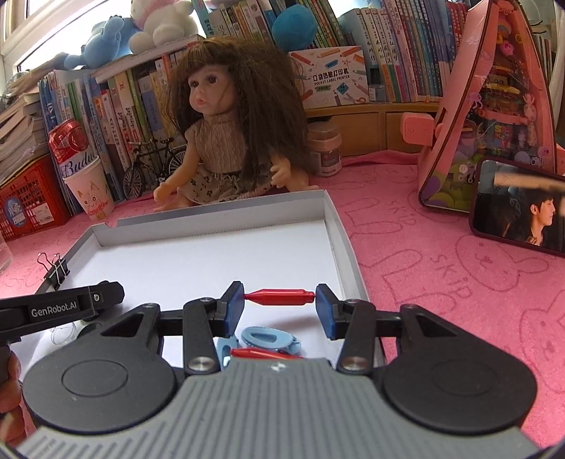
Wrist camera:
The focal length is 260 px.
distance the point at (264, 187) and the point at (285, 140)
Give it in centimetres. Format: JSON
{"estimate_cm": 6.6}
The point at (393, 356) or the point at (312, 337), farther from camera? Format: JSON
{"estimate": "point at (312, 337)"}
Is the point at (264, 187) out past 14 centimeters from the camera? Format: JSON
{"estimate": true}
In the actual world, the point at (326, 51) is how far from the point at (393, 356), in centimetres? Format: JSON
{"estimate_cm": 40.1}
